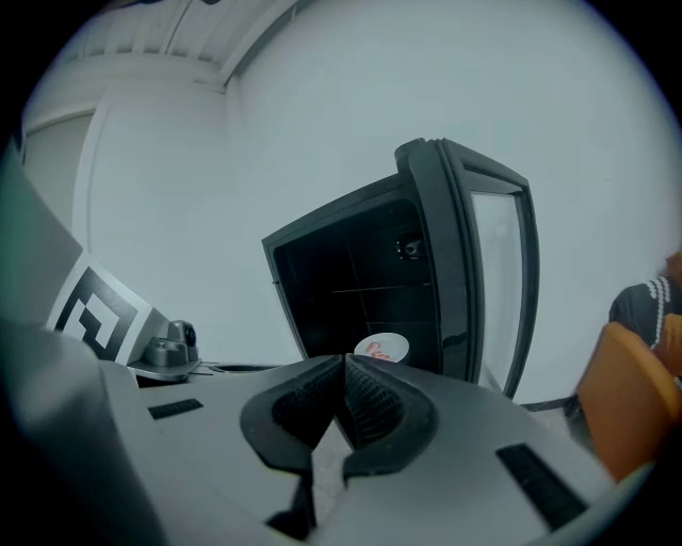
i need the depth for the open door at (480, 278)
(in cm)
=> Along the camera's viewing axis, the open door at (480, 278) is 12.3 cm out.
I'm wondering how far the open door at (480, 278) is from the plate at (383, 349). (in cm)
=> From the plate at (383, 349) to the open door at (480, 278) it is 37.1 cm.
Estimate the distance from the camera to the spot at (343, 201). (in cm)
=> The spot at (343, 201) appears at a camera distance of 24.1 cm.
